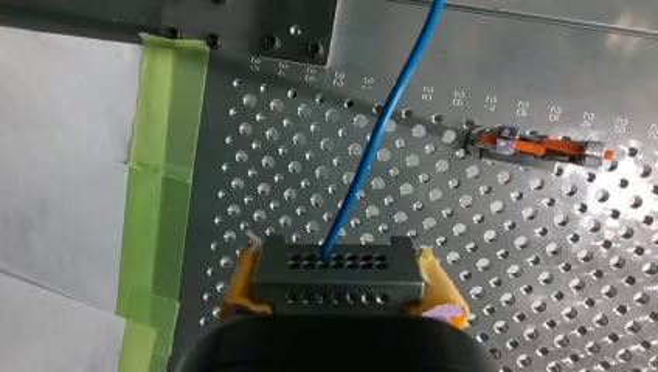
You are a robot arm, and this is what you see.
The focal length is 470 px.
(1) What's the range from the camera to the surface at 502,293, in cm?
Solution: 31.8 centimetres
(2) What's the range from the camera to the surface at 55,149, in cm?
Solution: 36.3 centimetres
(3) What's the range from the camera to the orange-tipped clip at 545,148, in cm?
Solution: 15.2 centimetres
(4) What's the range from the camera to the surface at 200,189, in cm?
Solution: 34.5 centimetres
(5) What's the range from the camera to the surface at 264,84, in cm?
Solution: 32.6 centimetres
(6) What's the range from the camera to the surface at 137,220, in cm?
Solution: 35.7 centimetres
